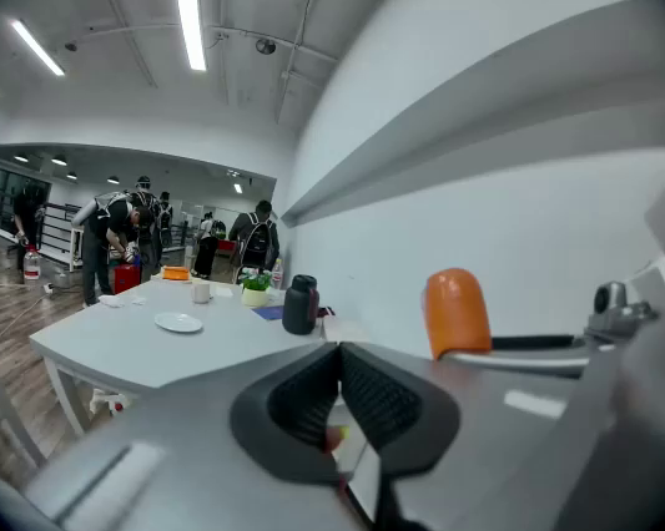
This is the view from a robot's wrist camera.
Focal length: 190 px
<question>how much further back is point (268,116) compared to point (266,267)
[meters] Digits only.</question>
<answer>0.60</answer>
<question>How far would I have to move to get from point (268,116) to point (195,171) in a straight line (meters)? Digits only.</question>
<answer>2.88</answer>
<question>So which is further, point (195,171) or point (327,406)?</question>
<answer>point (195,171)</answer>
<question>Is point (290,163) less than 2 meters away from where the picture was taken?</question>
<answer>No</answer>
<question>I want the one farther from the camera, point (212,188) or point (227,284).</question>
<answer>point (212,188)</answer>
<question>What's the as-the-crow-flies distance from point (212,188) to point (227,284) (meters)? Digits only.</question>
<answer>4.45</answer>
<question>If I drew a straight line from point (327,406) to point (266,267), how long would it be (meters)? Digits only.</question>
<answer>1.93</answer>
